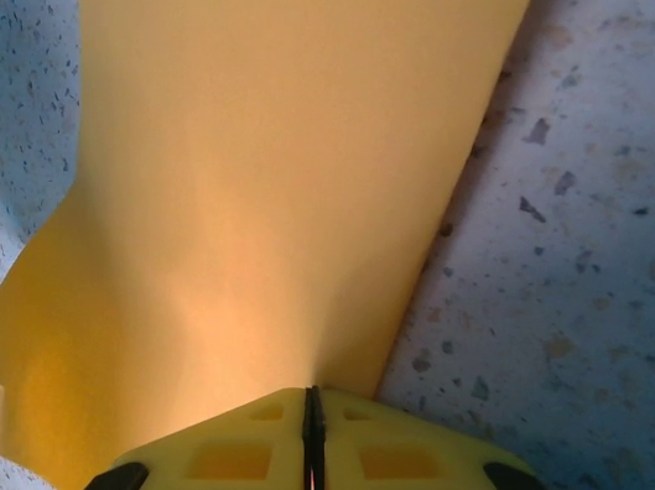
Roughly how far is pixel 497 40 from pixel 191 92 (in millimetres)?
59

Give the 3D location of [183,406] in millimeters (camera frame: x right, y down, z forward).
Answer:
(-36, 40, 120)

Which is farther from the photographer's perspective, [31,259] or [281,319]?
[31,259]

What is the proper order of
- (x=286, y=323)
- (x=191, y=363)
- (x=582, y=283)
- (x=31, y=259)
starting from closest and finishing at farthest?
(x=582, y=283)
(x=286, y=323)
(x=191, y=363)
(x=31, y=259)

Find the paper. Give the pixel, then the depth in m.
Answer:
(280, 141), 0.085 m

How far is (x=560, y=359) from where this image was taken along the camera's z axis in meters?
0.068

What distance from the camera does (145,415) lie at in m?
0.131

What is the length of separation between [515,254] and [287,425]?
0.042 m

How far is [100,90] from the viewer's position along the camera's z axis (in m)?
0.111

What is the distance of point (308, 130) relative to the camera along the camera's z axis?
8.1 cm

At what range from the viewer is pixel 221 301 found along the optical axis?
4.06 inches

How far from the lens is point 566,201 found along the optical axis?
6.3 centimetres

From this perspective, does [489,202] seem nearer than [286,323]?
Yes

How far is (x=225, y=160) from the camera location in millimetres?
93

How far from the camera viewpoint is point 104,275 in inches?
5.11

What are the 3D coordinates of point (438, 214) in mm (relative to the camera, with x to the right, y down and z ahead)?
(16, -5, 73)

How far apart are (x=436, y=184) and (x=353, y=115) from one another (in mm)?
17
